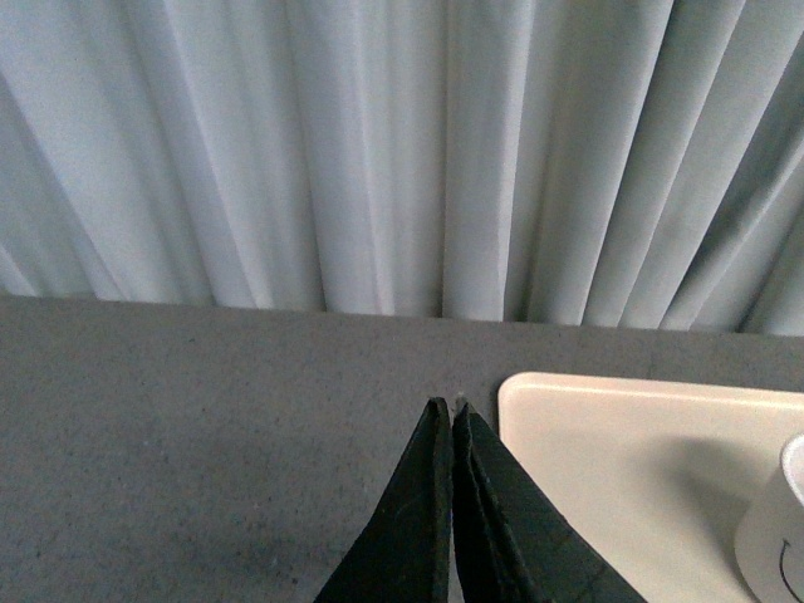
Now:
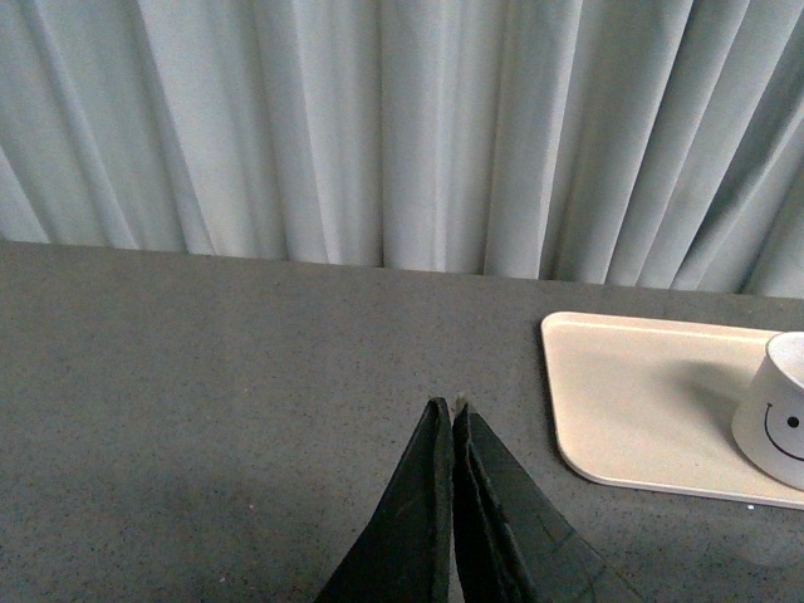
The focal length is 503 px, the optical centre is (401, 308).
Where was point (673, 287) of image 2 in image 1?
[663, 326]
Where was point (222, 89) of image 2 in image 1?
[108, 108]
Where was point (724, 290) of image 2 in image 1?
[723, 328]
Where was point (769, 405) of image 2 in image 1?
[785, 542]
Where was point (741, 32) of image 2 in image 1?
[742, 22]
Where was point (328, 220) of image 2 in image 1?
[251, 259]
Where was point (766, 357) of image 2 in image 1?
[780, 466]
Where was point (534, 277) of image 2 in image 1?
[498, 319]
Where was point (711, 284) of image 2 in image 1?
[708, 321]
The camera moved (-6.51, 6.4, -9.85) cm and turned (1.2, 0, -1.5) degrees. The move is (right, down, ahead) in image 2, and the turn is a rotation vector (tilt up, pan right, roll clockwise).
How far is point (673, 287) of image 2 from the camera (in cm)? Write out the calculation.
In image 1: (663, 326)
Lens distortion: small
Without the rotation = (663, 326) rotated by (-1.2, 0, 1.5) degrees = (663, 343)
Parallax in y = 343 - 287 = 56 px
Pixels from centre = 343 - 308 = 35 px
Depth = (focal length * move down - pixels from centre * move ahead) / parallax = (503 * 6.4 - 35 * (-9.85)) / 56 = (3219.2 - (-344.75)) / 56 = 3563.95 / 56 = 63.6 cm
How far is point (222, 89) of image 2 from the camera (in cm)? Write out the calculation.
In image 1: (108, 108)
Lens distortion: small
Without the rotation = (108, 108) rotated by (-1.2, 0, 1.5) degrees = (116, 113)
Parallax in x = 116 - 222 = -106 px
Pixels from centre = 116 - 401 = -285 px
Depth = (focal length * move right - pixels from centre * move ahead) / parallax = (503 * (-6.51) - (-285) * (-9.85)) / (-106) = (-3274.53 - 2807.25) / (-106) = -6081.78 / (-106) = 57.4 cm
